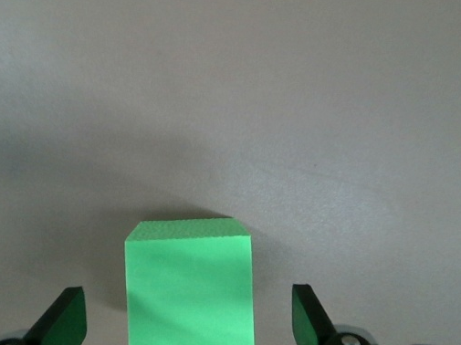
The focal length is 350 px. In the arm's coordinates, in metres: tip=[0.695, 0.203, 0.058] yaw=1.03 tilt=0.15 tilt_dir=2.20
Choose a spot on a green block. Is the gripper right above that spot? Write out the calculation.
Green block: pixel (188, 266)
Going straight down, the gripper lands at: (188, 289)
Offset right in the picture: about 0.001 m
Offset up in the picture: about 0.011 m
Picture right, in the arm's axes = (cos(yaw), sin(yaw)) = (cos(1.03), sin(1.03)) = (0.515, 0.857)
Picture up, in the arm's axes = (-sin(yaw), cos(yaw)) = (-0.857, 0.515)
Move = offset right * picture right + offset up * picture up = 0.001 * (0.515, 0.857) + 0.011 * (-0.857, 0.515) = (-0.009, 0.007) m
Goal = tip + move = (0.695, 0.203) + (-0.009, 0.007) = (0.686, 0.210) m
Length of the move = sqrt((-0.009)^2 + 0.007^2) = 0.011 m
Lined up (within 0.02 m)? 0.011 < 0.02, so yes
